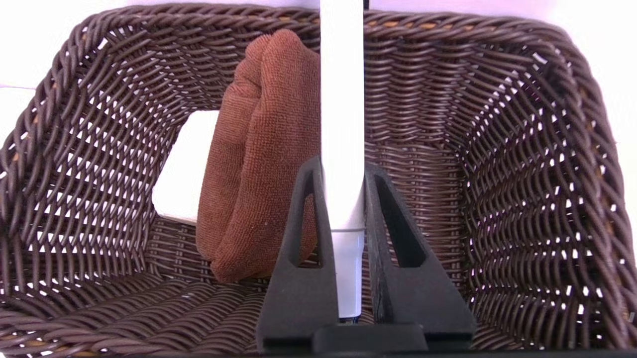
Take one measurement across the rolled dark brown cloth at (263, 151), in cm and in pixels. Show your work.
Actual size ≈ 13.8 cm
Edges: (231, 282), (294, 32)
Apparent size = √((294 − 231)² + (282 − 32)²) = 258 px
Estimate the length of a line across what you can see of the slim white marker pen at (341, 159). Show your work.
Actual size ≈ 1.7 cm
Edges: (321, 159), (363, 159)
Apparent size = 363 − 321 = 42 px
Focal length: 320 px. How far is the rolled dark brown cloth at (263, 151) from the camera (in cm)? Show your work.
Distance from the camera = focal length × actual size / apparent size = 320 × 13.8 / 258 = 17.1 cm
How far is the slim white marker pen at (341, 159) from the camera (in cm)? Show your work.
Distance from the camera = focal length × actual size / apparent size = 320 × 1.7 / 42 = 13.0 cm
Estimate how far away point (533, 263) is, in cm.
16.7
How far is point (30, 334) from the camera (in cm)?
13.5
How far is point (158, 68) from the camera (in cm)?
22.9
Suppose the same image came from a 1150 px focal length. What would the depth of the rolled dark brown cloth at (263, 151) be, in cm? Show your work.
Distance from the camera = focal length × actual size / apparent size = 1150 × 13.8 / 258 = 61.5 cm
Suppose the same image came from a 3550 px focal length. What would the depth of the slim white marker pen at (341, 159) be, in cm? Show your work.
Distance from the camera = focal length × actual size / apparent size = 3550 × 1.7 / 42 = 143.7 cm
